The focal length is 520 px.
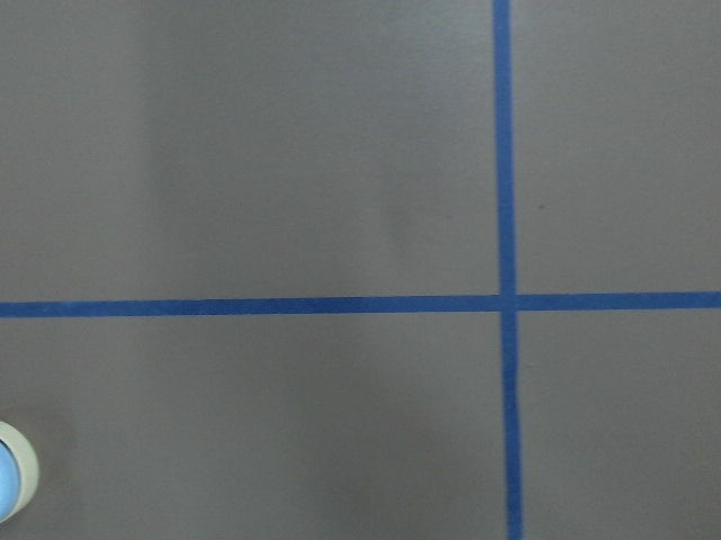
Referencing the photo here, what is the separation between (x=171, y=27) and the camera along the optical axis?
0.319 m

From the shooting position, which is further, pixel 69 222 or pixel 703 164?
pixel 69 222

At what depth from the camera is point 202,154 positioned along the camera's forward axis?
0.323 meters

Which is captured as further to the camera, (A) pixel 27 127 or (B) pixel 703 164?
(A) pixel 27 127

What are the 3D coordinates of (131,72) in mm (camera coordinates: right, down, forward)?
(-142, -122, 322)

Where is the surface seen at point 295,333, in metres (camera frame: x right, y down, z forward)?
(-0.041, 0.041, 0.328)

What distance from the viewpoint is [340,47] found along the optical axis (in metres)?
0.314

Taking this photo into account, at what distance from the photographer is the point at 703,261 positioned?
0.311m

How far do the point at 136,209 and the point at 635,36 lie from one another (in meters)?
0.320

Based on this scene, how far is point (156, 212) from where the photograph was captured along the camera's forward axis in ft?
1.074

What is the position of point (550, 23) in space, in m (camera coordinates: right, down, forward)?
(0.112, -0.145, 0.307)

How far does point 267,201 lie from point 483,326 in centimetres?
15.5

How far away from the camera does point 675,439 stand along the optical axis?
320 mm

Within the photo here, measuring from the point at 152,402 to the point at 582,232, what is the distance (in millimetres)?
291

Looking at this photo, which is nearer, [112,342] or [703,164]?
[703,164]

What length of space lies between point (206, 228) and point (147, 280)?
5.1cm

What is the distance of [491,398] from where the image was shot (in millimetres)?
325

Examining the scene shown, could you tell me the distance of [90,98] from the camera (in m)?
0.325

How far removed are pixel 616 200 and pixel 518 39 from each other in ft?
0.370

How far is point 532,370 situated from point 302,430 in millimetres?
149

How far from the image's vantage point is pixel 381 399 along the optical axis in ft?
1.079
